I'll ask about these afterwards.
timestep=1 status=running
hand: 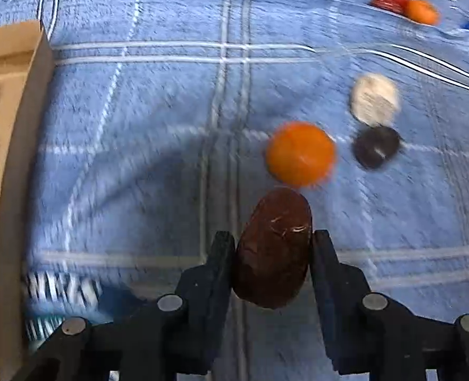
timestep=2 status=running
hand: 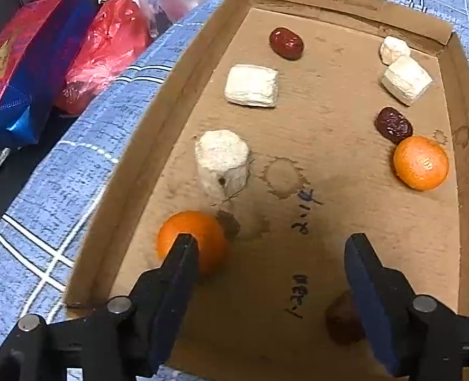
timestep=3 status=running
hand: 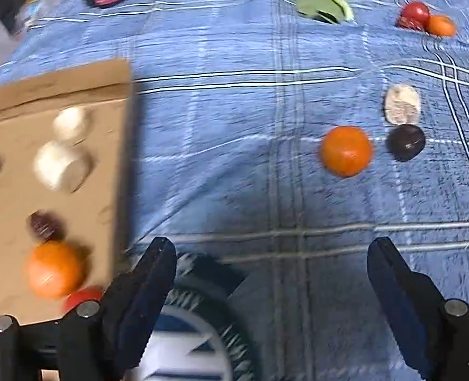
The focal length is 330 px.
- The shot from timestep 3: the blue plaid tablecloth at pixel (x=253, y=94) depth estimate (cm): 25
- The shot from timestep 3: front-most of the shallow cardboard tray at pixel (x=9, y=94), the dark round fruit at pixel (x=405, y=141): dark round fruit
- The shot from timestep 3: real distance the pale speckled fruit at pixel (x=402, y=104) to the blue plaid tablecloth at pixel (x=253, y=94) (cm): 12
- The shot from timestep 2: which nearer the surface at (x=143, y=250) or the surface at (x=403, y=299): surface at (x=403, y=299)
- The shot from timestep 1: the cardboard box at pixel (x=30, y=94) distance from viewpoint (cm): 15
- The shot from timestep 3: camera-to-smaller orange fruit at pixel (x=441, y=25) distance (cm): 26
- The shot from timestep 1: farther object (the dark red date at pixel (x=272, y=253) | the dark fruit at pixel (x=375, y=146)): dark fruit
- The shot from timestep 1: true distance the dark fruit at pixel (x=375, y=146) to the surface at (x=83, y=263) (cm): 16
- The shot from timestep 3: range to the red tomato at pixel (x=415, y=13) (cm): 27
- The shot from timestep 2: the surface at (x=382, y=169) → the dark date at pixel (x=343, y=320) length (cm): 10
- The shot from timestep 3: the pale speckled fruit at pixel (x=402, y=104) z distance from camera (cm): 21
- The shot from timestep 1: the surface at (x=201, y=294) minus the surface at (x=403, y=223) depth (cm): -7
